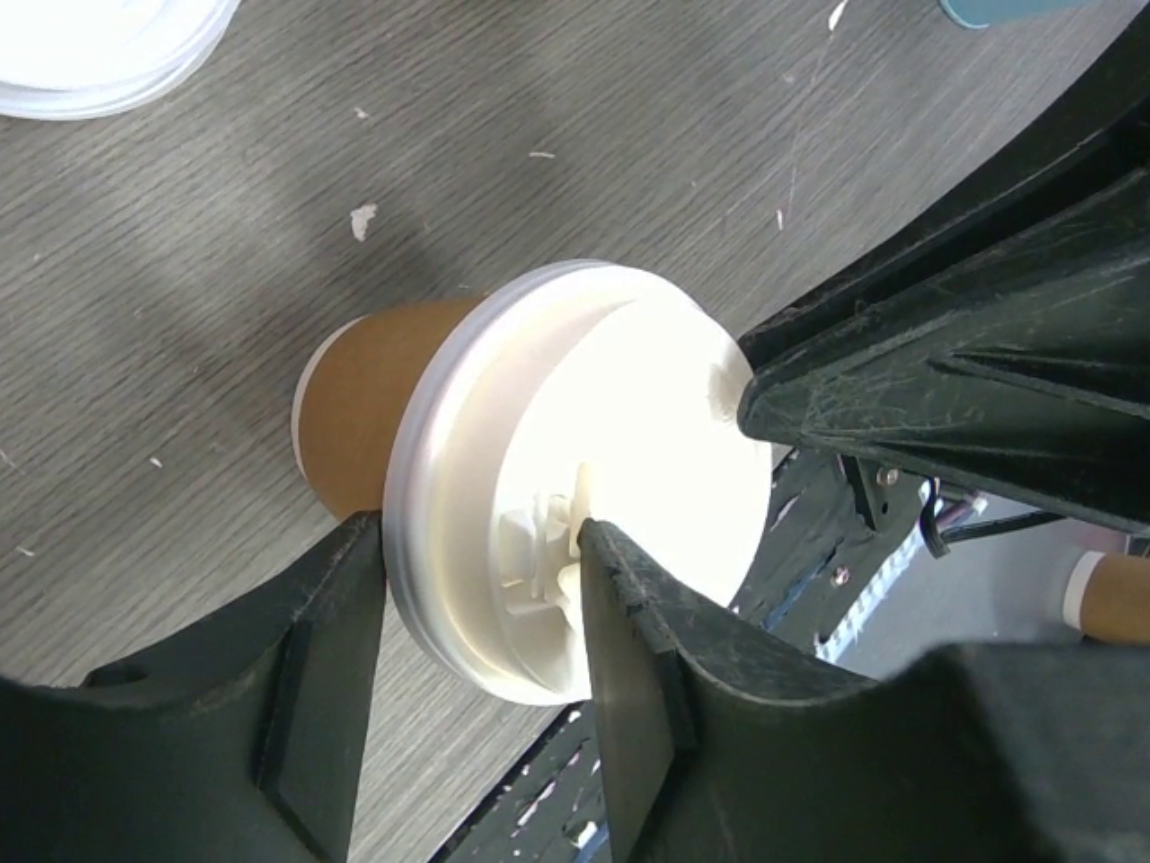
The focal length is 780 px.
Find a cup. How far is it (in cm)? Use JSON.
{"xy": [1140, 601], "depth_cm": 55.6}
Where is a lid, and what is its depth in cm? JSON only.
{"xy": [568, 423], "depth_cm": 13.4}
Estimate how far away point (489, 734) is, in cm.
27.6
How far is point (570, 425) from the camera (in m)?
0.13
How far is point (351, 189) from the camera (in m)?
0.21
